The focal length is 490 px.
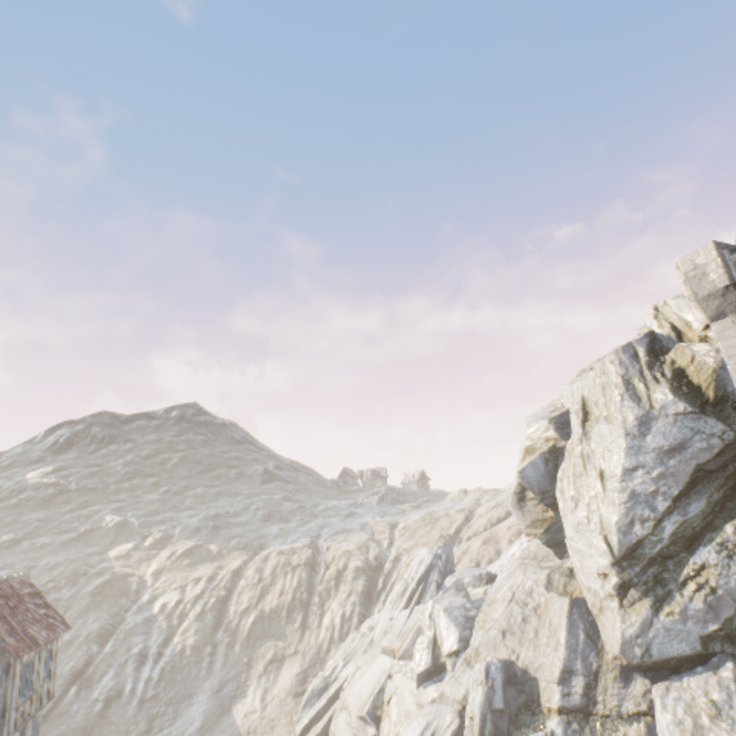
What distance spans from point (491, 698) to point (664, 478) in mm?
14413

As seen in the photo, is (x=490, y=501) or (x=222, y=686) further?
(x=490, y=501)

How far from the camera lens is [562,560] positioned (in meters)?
30.7

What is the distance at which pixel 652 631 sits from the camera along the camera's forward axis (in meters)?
21.6

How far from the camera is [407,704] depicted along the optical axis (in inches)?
1268

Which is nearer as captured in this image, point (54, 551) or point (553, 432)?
point (553, 432)

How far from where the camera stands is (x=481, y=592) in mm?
35599

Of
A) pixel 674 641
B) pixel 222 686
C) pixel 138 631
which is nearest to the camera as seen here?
pixel 674 641

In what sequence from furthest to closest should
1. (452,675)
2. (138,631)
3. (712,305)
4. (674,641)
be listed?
(138,631)
(452,675)
(674,641)
(712,305)

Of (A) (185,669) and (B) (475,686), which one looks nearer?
(B) (475,686)

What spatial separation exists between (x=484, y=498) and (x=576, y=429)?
164 ft

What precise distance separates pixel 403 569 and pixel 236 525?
35505mm

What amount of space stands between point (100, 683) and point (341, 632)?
69.0 feet

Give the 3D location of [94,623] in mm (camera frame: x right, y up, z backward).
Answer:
(-28175, -26083, -52011)

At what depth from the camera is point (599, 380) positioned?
1050 inches

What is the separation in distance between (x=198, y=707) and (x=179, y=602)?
15.8m

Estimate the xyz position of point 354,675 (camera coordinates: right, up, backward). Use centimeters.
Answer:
(-110, -2386, -3988)

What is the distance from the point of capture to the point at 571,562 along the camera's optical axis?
30.0m

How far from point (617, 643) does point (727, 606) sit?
195 inches

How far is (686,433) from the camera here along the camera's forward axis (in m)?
21.6

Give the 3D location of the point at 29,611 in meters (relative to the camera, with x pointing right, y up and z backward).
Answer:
(-16.76, -11.97, -25.01)

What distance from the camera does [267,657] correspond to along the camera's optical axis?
153 feet

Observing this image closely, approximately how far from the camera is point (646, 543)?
72.6 feet
